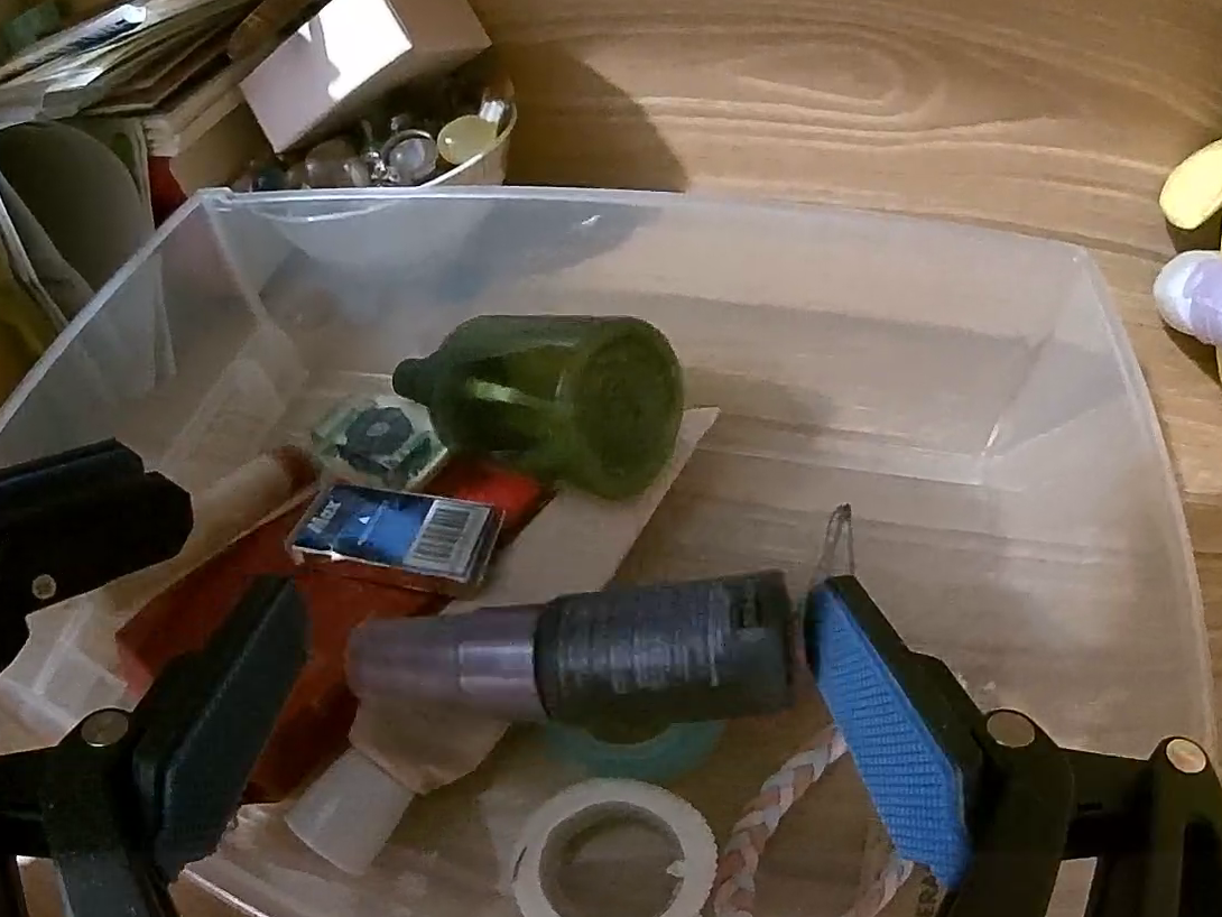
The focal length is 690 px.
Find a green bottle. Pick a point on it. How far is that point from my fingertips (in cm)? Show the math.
Where the fingertips would meet: pixel (557, 593), depth: about 12.9 cm
Green bottle: pixel (573, 400), depth: about 15.0 cm
Ahead = object depth - fingertip depth = 15.0 - 12.9 = 2.1 cm
Right of the fingertips: about 0.4 cm
Down from the fingertips: about -3.7 cm
Straight-line distance = sqrt(ahead^2 + right^2 + down^2) = sqrt(2.1^2 + 0.4^2 + (-3.7)^2) = 4.3 cm
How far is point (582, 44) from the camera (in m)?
0.254
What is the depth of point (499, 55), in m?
0.267
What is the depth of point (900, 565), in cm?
16.2
